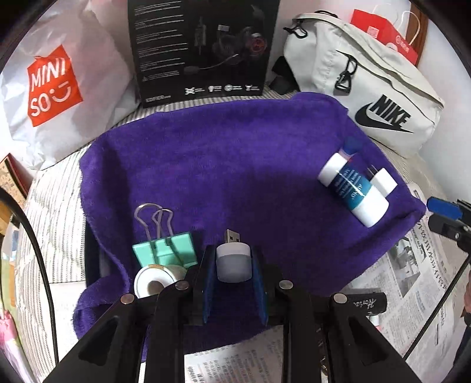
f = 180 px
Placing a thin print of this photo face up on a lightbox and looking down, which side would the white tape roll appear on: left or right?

left

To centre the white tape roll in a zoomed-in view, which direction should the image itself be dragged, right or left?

right

